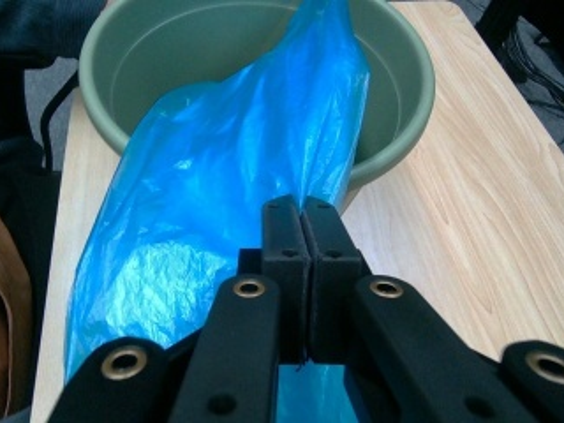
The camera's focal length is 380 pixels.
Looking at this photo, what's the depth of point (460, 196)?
446 mm or so.
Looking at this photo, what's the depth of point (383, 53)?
278 mm or so.
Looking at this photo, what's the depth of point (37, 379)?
299 mm or so.
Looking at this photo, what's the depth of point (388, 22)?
266 mm or so.
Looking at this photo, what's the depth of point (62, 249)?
359 mm or so.
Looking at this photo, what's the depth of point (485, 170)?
471 mm or so.
